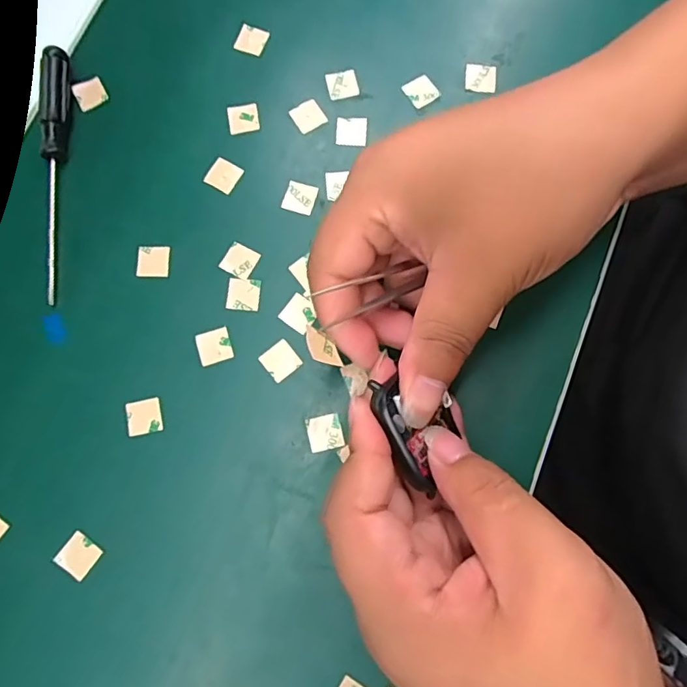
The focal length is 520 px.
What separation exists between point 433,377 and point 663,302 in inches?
6.99

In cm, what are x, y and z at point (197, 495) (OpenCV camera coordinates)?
(-6.5, 6.7, 23.1)

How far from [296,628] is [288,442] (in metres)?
0.077

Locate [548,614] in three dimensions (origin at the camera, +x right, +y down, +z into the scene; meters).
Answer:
(0.059, 0.078, 0.150)

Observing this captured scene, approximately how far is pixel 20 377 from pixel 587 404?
31.7 centimetres

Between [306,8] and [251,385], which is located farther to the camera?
[306,8]

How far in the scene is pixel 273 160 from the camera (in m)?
0.263

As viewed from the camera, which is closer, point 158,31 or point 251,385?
point 251,385

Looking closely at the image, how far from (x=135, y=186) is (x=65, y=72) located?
70 mm

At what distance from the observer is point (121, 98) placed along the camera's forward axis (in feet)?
0.896

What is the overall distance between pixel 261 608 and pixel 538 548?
0.403ft

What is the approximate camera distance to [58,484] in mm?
234

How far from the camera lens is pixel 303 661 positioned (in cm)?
21.5

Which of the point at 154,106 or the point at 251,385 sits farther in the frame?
the point at 154,106

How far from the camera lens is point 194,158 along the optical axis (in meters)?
0.266

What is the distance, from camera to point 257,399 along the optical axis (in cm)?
24.1

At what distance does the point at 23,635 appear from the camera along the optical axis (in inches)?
8.82

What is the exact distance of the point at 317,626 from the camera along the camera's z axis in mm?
218

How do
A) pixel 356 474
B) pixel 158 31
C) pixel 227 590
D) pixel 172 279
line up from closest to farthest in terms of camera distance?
pixel 356 474, pixel 227 590, pixel 172 279, pixel 158 31

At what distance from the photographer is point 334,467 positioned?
233 millimetres

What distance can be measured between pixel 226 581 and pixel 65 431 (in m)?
0.100

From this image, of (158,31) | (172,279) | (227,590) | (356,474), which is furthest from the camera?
(158,31)

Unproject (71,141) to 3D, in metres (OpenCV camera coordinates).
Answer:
(-0.139, -0.103, 0.265)
